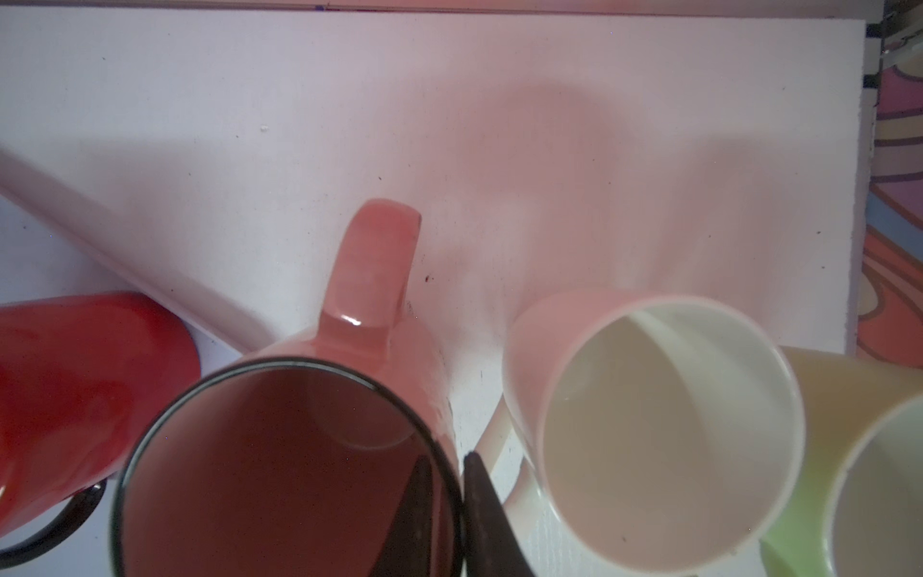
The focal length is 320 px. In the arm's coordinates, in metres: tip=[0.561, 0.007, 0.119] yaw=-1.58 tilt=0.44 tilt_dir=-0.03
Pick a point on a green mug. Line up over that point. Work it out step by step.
Green mug: pixel (812, 544)
Going straight down, the gripper lands at: (439, 471)
Error right in the picture: about 0.117 m
Error up in the picture: about -0.025 m
Picture right, in the arm's axes = (cos(yaw), sin(yaw)) = (cos(-1.58), sin(-1.58)) = (-0.009, -1.000)
Picture up, in the arm's axes = (-sin(yaw), cos(yaw)) = (1.000, -0.009)
Move = error right * picture right + error up * picture up = 0.117 * (-0.009, -1.000) + (-0.025) * (1.000, -0.009) = (-0.026, -0.117) m
Goal = tip + move = (0.561, 0.007) + (-0.026, -0.117) = (0.535, -0.110) m
Distance to move = sqrt((-0.026)^2 + (-0.117)^2) = 0.120 m
Lined up already (within 0.02 m)? 0.120 >= 0.02, so no
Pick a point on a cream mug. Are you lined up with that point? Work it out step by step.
Cream mug: pixel (690, 471)
Going straight down, the gripper lands at: (439, 471)
Error right in the picture: about 0.092 m
Error up in the picture: about -0.013 m
Picture right, in the arm's axes = (cos(yaw), sin(yaw)) = (cos(-1.58), sin(-1.58)) = (-0.009, -1.000)
Picture up, in the arm's axes = (-sin(yaw), cos(yaw)) = (1.000, -0.009)
Move = error right * picture right + error up * picture up = 0.092 * (-0.009, -1.000) + (-0.013) * (1.000, -0.009) = (-0.014, -0.092) m
Goal = tip + move = (0.561, 0.007) + (-0.014, -0.092) = (0.547, -0.085) m
Distance to move = sqrt((-0.014)^2 + (-0.092)^2) = 0.093 m
Lined up (within 0.02 m)? 0.093 >= 0.02, so no
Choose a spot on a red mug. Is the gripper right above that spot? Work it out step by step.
Red mug: pixel (97, 357)
Going straight down, the gripper lands at: (439, 471)
Error right in the picture: about -0.145 m
Error up in the picture: about 0.021 m
Picture right, in the arm's axes = (cos(yaw), sin(yaw)) = (cos(-1.58), sin(-1.58)) = (-0.009, -1.000)
Picture up, in the arm's axes = (-sin(yaw), cos(yaw)) = (1.000, -0.009)
Move = error right * picture right + error up * picture up = -0.145 * (-0.009, -1.000) + 0.021 * (1.000, -0.009) = (0.022, 0.145) m
Goal = tip + move = (0.561, 0.007) + (0.022, 0.145) = (0.583, 0.152) m
Distance to move = sqrt(0.022^2 + 0.145^2) = 0.147 m
Lined up (within 0.02 m)? 0.147 >= 0.02, so no
